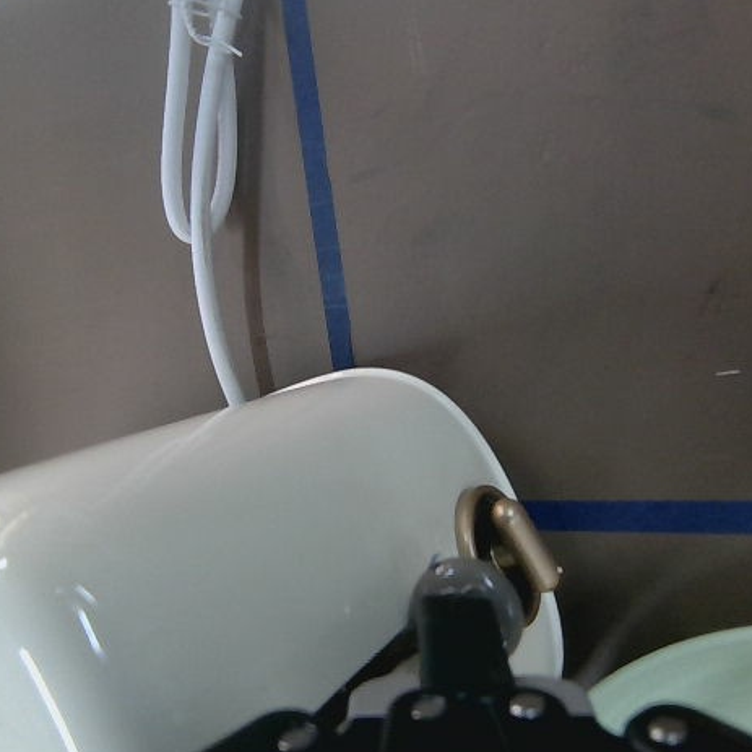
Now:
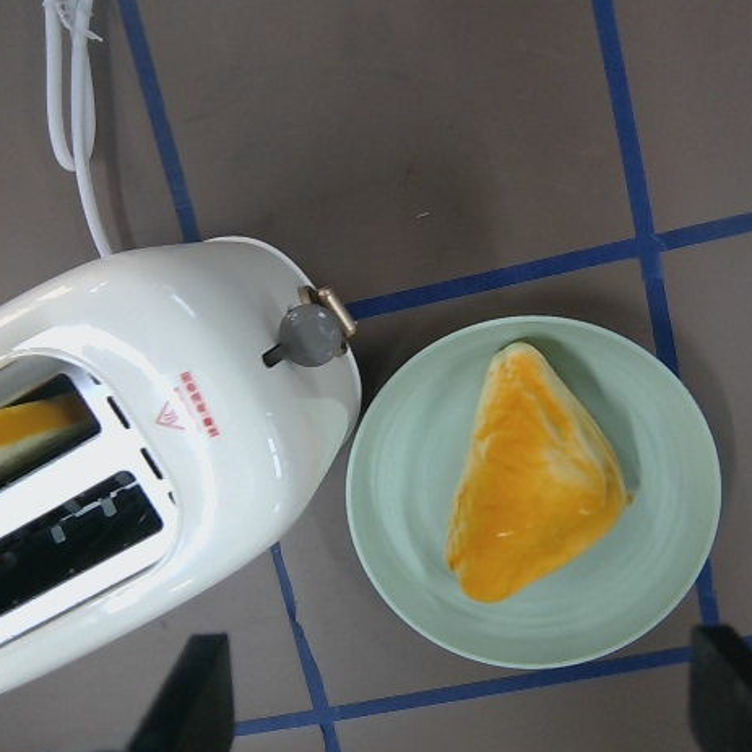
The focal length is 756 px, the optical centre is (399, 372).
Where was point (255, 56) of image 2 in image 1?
[466, 77]
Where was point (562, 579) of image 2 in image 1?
out of view
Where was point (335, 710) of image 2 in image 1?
out of view
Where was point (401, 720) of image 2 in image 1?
out of view
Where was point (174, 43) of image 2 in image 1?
[349, 57]
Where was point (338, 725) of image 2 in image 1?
out of view
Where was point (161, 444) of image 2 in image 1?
out of view
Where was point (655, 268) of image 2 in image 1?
out of view
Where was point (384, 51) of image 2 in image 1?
[693, 68]
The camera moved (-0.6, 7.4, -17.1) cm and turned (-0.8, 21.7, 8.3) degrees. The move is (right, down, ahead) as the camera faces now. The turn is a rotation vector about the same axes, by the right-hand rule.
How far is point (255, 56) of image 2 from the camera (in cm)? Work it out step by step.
In image 1: (466, 77)
Lens distortion: small
Without the rotation = (466, 77) rotated by (0.8, -21.7, -8.3) degrees = (126, 64)
Shift in x = 126 - 255 = -129 px
Pixels from centre = 126 - 399 = -273 px
Depth = (focal length * move right - pixels from centre * move ahead) / shift = (756 * (-0.6) - (-273) * (-17.1)) / (-129) = (-453.6 - 4668.3) / (-129) = -5121.9 / (-129) = 39.7 cm
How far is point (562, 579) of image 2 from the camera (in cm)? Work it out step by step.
In image 1: out of view, so can't triangulate
Estimated depth ~ 43.1 cm
